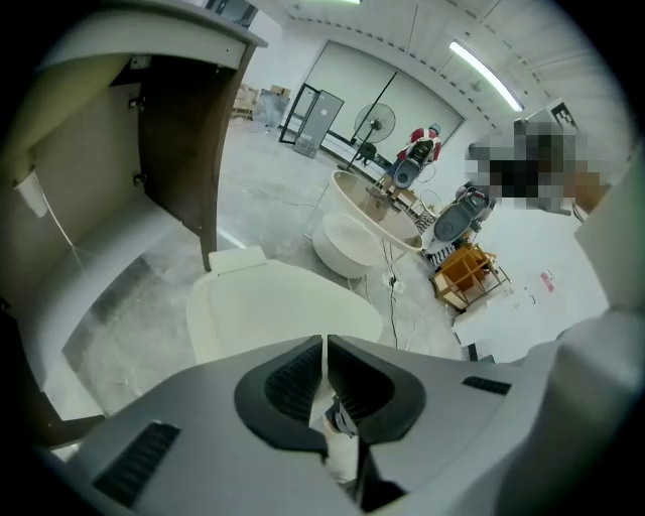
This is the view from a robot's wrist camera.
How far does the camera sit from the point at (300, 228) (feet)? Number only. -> 3.4
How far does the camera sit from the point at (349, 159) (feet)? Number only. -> 10.8
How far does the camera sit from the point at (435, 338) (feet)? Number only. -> 3.4
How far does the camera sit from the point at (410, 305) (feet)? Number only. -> 3.7
